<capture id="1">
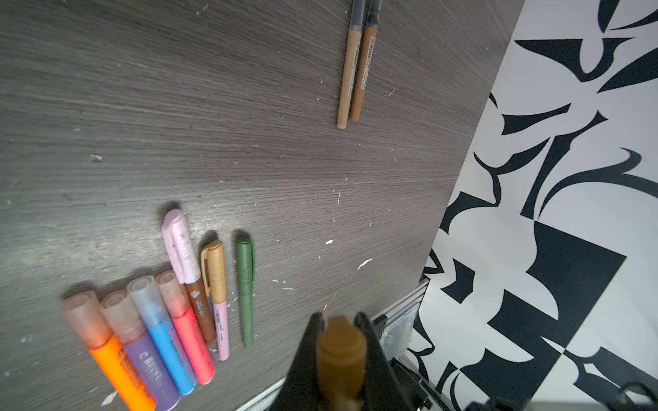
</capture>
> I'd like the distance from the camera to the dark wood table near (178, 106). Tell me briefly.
14.9 cm.
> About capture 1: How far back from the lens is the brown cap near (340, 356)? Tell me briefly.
Roughly 6.1 cm.
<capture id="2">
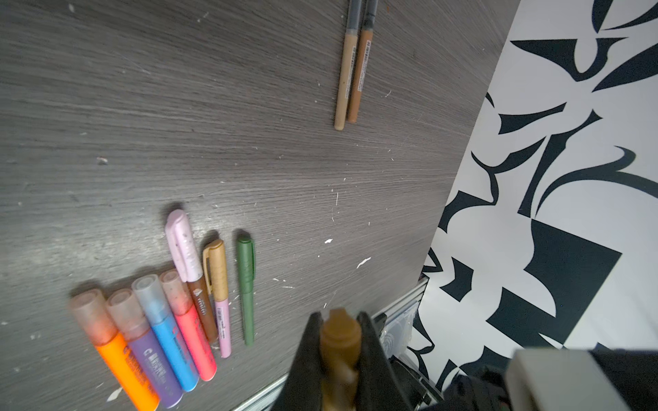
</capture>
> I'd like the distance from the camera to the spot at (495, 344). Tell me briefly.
56.6 cm.
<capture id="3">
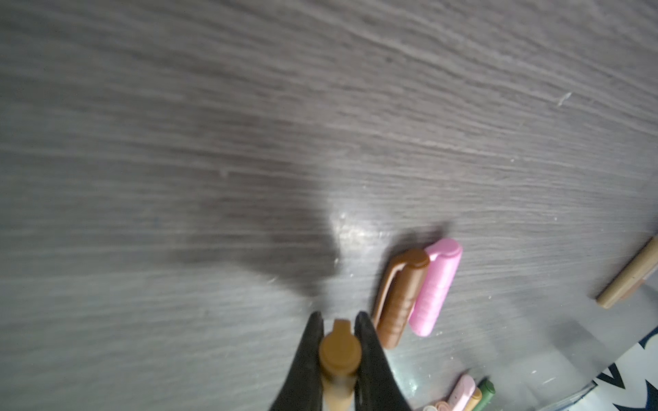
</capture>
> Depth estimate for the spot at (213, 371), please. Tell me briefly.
Looks like 10.9 cm.
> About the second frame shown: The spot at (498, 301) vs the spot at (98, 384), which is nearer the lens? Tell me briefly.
The spot at (98, 384) is closer to the camera.
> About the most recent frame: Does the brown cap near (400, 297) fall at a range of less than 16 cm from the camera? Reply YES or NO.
YES
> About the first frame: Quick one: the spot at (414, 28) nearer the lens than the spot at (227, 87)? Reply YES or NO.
NO
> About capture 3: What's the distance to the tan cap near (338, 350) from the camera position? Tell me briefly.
The camera is 7.0 cm from the tan cap near (338, 350).
